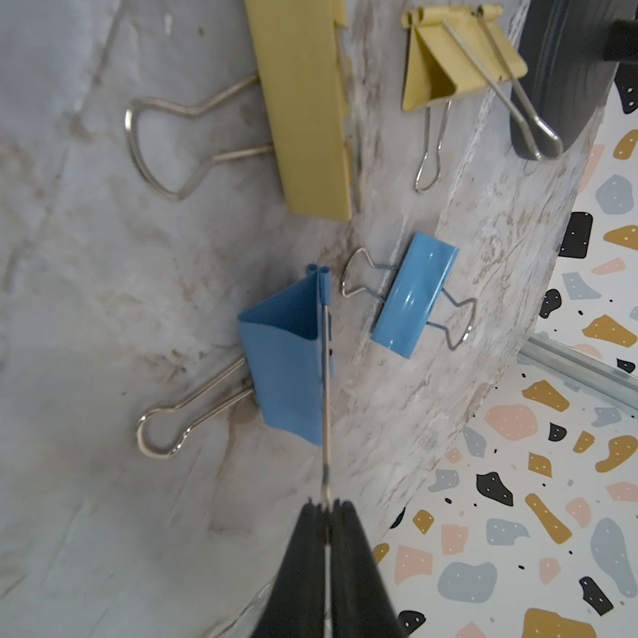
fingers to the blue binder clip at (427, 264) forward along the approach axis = 9 cm.
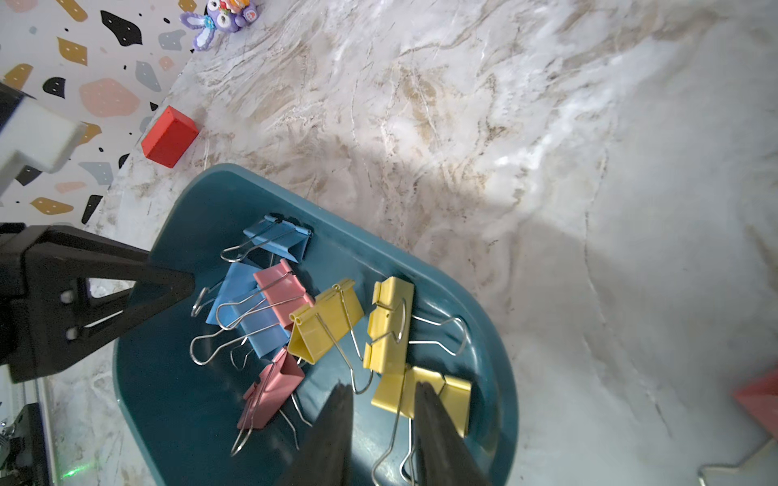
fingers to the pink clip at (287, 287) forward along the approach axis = 11 cm.
